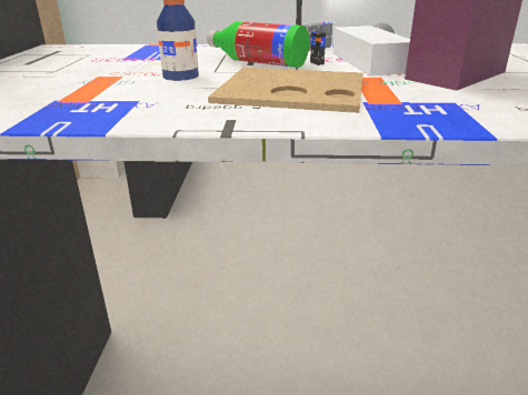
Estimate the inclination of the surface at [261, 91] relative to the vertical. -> 90 deg
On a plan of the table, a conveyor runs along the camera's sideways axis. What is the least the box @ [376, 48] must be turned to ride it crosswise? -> 10 deg
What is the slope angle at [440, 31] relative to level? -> 90 deg
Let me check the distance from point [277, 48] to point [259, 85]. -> 13.3 cm
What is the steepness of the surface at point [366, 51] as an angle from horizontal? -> 90 deg
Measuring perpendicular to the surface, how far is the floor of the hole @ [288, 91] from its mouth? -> 0.6 cm
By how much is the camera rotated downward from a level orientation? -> 31 deg
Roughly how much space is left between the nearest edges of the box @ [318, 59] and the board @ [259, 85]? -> 7.2 cm
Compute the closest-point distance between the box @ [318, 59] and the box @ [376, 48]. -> 4.4 cm
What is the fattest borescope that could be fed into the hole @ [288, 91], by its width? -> 4.8 cm
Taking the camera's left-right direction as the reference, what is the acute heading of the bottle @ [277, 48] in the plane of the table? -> 30 deg
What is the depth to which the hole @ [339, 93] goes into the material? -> 0.7 cm
